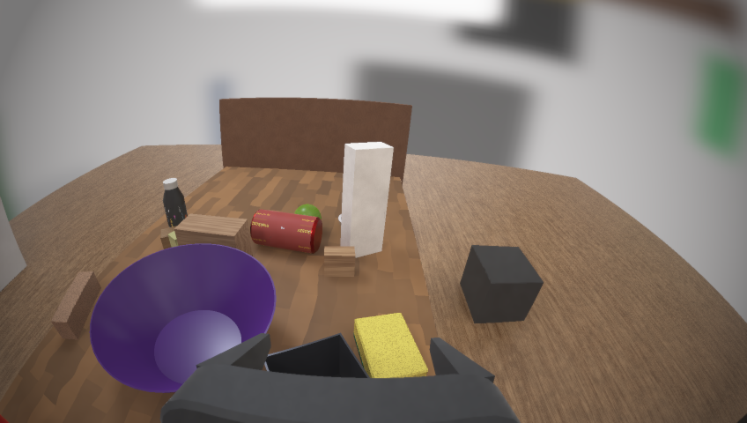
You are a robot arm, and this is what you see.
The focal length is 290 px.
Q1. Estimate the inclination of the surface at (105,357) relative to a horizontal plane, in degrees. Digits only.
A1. 58

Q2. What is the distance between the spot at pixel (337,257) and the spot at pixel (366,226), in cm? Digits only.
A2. 8.0

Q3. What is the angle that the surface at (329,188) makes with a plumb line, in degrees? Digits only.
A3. 90

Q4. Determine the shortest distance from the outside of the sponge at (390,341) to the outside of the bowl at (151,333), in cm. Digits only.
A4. 10.3

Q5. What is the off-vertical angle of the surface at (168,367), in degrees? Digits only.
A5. 90

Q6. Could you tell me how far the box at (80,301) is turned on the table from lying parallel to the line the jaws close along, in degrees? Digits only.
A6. 70

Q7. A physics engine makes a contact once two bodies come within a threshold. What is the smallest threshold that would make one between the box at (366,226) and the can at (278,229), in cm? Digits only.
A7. 3.7

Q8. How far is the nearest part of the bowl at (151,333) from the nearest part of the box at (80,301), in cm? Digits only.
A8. 10.3

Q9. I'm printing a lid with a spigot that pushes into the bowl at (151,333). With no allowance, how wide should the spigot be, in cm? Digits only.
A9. 23.4

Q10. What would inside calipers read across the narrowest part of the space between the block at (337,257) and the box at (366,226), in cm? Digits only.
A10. 2.0

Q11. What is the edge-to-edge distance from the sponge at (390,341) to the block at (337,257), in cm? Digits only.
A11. 11.9

